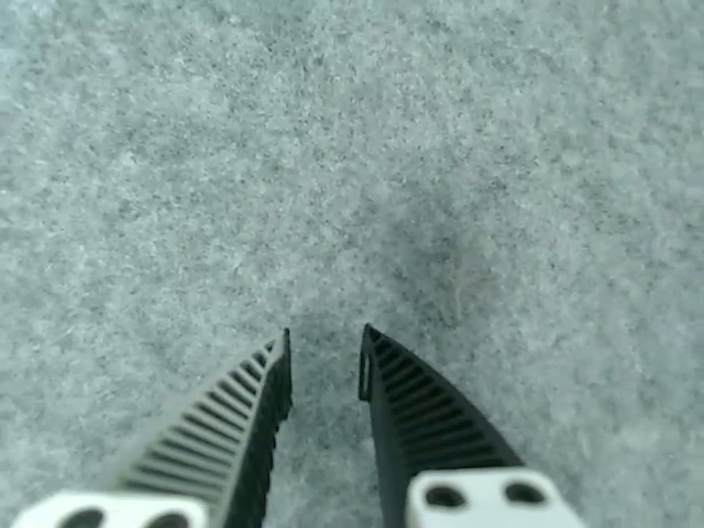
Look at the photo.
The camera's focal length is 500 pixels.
Please report the distance between the lens and the point at <117, 377>.
A: 9.9 inches
B: 18.8 inches
C: 5.2 inches
-> C: 5.2 inches
If I'm looking through this camera, how far away is the point at <70, 100>?
A: 20.7 inches
B: 5.3 inches
C: 2.7 inches
D: 10.4 inches
-> B: 5.3 inches
Which lies at the greater depth: the point at <572, 105> or the point at <254, 403>?
A: the point at <572, 105>
B: the point at <254, 403>
-> A: the point at <572, 105>
Compare the depth of the point at <43, 428> and the point at <408, 226>; which is closer to the camera?
A: the point at <408, 226>
B: the point at <43, 428>
-> B: the point at <43, 428>
Quick check: how far is the point at <43, 428> from the point at <254, 403>?
A: 1.2 inches
B: 5.8 inches
C: 0.6 inches
D: 2.7 inches
-> D: 2.7 inches
What's the camera depth reading for the point at <330, 47>?
A: 5.9 inches
B: 21.7 inches
C: 11.3 inches
-> A: 5.9 inches
Distance of the point at <70, 100> relative to the point at <330, 47>?
A: 2.9 inches
B: 6.3 inches
C: 2.0 inches
D: 4.3 inches
-> A: 2.9 inches
